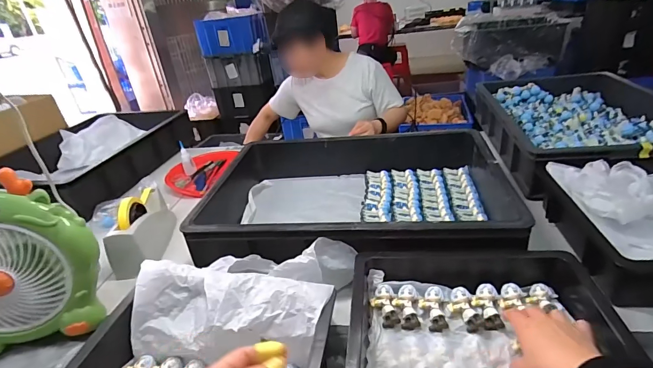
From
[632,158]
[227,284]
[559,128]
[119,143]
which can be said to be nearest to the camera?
[227,284]

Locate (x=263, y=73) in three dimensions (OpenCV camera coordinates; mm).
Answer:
(-411, -722, 2362)

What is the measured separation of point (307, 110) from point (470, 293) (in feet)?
3.270

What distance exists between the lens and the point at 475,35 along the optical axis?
6.182ft

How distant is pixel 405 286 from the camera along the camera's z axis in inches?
21.00

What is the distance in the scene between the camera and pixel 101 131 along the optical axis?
1.281 m

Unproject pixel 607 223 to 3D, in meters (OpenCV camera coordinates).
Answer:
(0.487, 0.069, 0.626)

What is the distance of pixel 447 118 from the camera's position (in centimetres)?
211.1

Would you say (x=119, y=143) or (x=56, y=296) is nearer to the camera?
(x=56, y=296)

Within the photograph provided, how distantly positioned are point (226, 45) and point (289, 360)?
2.221 meters

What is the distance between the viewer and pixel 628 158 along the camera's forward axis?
0.664m

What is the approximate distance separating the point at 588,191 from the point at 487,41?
1.476 m

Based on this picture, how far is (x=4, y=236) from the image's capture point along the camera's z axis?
1.681 feet

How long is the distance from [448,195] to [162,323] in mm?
592

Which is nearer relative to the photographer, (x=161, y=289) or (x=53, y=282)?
(x=161, y=289)

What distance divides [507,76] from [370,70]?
100.1 centimetres

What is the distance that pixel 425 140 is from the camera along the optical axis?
2.824ft

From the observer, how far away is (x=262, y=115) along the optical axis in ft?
4.857

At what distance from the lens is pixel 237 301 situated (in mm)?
496

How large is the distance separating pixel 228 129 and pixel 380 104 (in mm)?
1655

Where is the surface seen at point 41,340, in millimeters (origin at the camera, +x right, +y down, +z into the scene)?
(-472, 259, 599)

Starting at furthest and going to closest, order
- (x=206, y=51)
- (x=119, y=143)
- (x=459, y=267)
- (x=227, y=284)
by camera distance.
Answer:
1. (x=206, y=51)
2. (x=119, y=143)
3. (x=459, y=267)
4. (x=227, y=284)

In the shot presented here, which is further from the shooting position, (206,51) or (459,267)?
(206,51)
